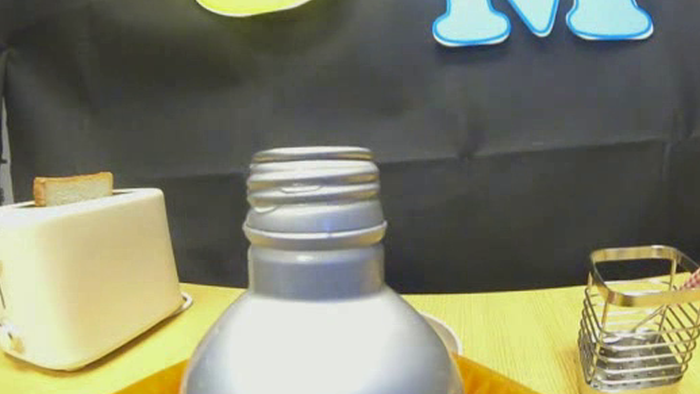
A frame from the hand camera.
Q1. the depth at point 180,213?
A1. Roughly 27.5 in

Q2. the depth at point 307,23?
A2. Roughly 24.1 in

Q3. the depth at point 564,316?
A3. Roughly 14.3 in

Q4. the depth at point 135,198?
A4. Roughly 17.0 in

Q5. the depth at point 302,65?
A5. Roughly 24.4 in

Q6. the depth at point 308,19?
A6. Roughly 24.0 in

